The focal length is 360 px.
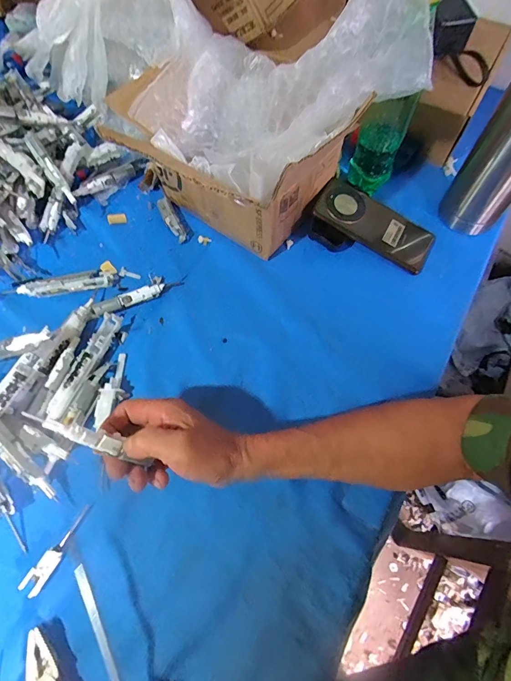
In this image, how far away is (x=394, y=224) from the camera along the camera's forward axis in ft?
1.571

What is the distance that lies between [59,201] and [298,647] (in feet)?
1.938

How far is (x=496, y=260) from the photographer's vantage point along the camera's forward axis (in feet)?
2.901

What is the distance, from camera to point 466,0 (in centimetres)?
52.8

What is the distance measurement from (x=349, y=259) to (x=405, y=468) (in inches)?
10.77

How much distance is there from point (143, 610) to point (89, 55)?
2.250ft

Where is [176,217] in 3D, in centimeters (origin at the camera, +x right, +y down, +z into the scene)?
(-11.3, -17.6, 51.1)

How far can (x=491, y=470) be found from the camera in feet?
1.009

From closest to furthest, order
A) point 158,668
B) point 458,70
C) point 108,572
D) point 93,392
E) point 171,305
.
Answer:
point 158,668, point 108,572, point 93,392, point 171,305, point 458,70

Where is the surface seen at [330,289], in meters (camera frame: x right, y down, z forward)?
(0.102, -0.070, 0.487)

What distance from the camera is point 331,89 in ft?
1.146

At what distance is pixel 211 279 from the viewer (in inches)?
18.77

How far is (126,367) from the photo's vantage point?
1.426 ft

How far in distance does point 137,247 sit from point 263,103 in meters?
0.249

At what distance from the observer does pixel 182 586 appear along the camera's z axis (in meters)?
0.338

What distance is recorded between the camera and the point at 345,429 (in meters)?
0.335

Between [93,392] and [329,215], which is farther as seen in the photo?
[329,215]

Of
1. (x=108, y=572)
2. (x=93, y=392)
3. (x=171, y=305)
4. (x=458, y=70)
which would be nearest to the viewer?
(x=108, y=572)

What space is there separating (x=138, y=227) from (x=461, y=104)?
1.692 ft

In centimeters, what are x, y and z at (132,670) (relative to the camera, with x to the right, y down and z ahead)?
(-10.5, 28.3, 30.7)

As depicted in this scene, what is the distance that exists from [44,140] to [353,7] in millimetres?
418

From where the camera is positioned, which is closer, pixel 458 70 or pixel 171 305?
pixel 171 305
